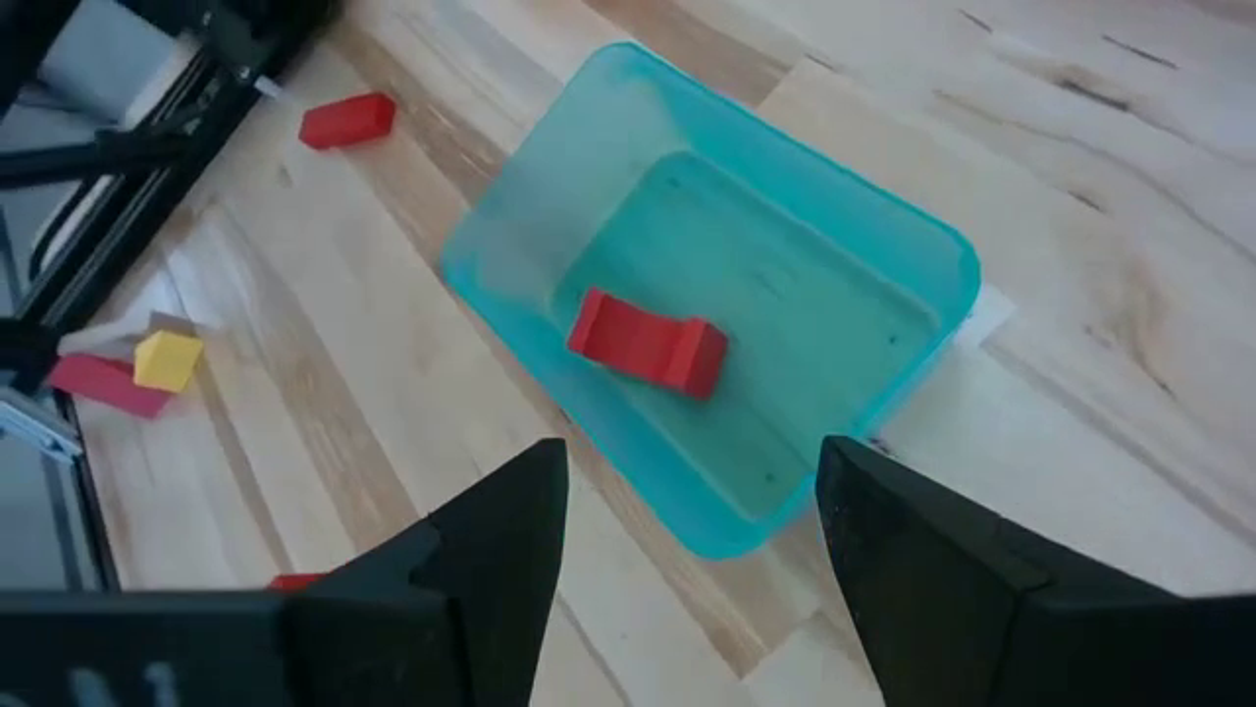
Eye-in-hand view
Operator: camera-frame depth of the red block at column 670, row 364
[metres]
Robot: Depth: 0.280 metres.
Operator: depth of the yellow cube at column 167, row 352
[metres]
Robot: Depth: 0.446 metres.
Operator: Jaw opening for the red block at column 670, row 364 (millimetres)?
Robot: I'd say 28 millimetres.
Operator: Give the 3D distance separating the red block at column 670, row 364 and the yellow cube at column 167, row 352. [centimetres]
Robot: My estimate is 38.7 centimetres.
